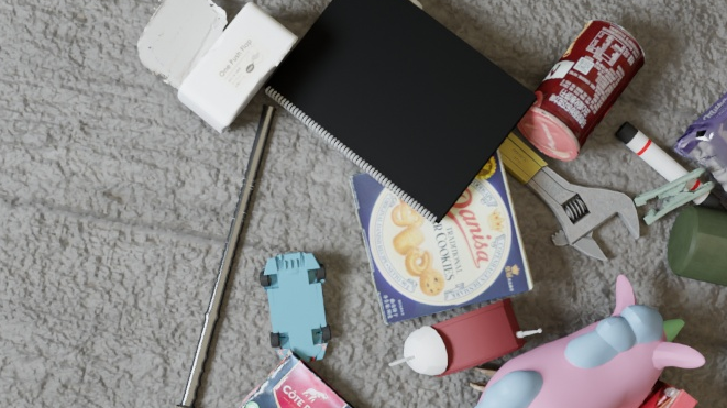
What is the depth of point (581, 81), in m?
0.920
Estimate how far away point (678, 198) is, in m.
0.976
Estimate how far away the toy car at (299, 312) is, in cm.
94.8
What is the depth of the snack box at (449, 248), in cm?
95.1
